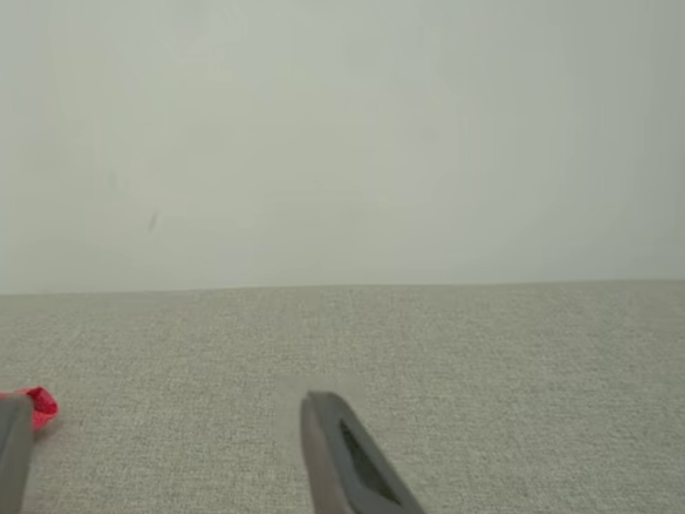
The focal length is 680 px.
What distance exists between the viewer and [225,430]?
0.283 meters

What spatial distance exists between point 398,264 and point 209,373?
334 millimetres

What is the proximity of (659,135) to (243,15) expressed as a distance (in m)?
0.343

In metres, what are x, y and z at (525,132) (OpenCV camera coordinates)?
(0.141, -0.097, 0.605)

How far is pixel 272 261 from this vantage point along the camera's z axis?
2.070 feet

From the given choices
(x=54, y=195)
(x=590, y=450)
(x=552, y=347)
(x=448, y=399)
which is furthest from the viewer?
(x=54, y=195)

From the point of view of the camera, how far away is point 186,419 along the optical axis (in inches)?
11.32

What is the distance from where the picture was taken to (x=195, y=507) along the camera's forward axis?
23.8 cm

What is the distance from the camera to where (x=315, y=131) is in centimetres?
59.1

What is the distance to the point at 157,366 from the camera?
0.333 m

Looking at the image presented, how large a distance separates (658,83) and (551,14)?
10.1cm

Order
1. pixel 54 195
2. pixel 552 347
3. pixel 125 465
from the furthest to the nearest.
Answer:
1. pixel 54 195
2. pixel 552 347
3. pixel 125 465

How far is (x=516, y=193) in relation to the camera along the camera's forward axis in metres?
0.623

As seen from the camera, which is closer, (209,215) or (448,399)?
(448,399)

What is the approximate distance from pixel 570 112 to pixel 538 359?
0.307 m

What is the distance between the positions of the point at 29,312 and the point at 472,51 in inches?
15.45

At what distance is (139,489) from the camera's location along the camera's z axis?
0.801 ft

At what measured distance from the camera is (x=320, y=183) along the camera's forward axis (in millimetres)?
607

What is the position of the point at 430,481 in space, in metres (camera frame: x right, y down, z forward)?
(0.033, 0.085, 0.262)

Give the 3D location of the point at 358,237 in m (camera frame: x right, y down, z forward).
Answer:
(0.012, -0.017, 0.628)

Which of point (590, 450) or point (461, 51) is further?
point (461, 51)

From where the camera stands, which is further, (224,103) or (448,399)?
(224,103)
